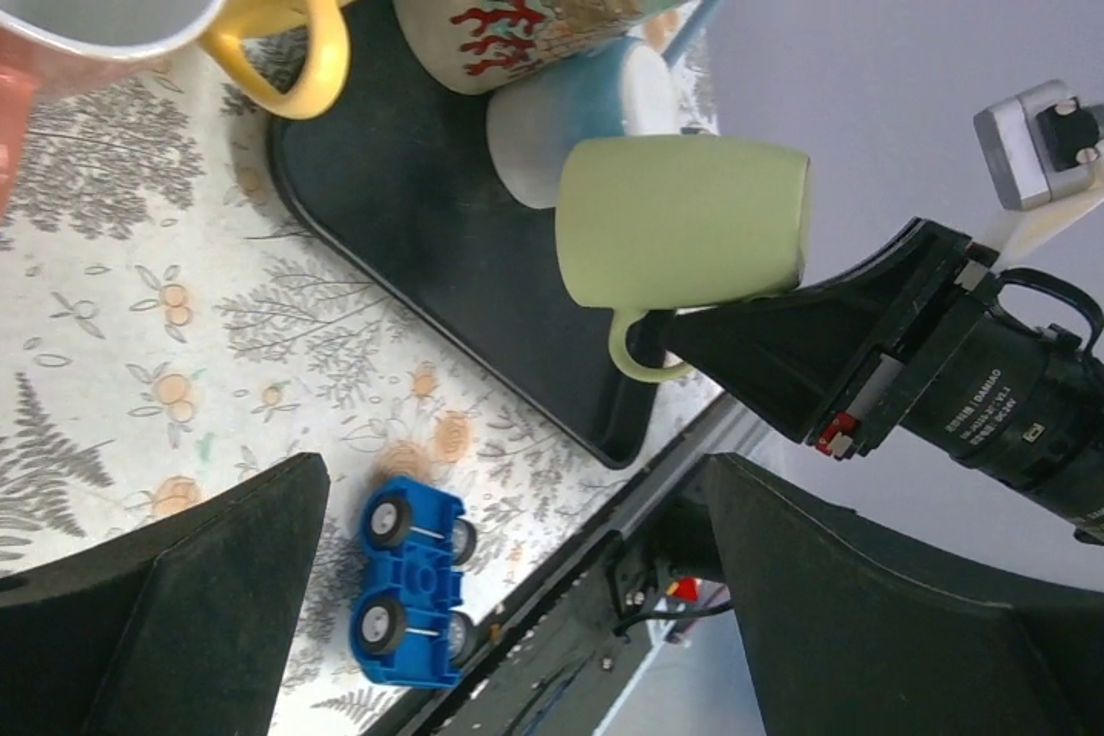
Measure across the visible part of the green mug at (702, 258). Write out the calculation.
Physical size ≈ 10.3 cm
Edge pixels: (558, 258), (804, 258)
Apparent size = 804 − 558 = 246 px
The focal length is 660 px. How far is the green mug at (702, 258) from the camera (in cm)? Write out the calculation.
Distance from the camera = focal length × physical size / apparent size = 660 × 10.3 / 246 = 27.6 cm
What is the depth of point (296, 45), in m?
0.297
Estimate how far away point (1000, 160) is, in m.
0.235
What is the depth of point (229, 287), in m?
0.276
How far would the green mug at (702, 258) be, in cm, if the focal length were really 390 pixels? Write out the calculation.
Distance from the camera = focal length × physical size / apparent size = 390 × 10.3 / 246 = 16.3 cm
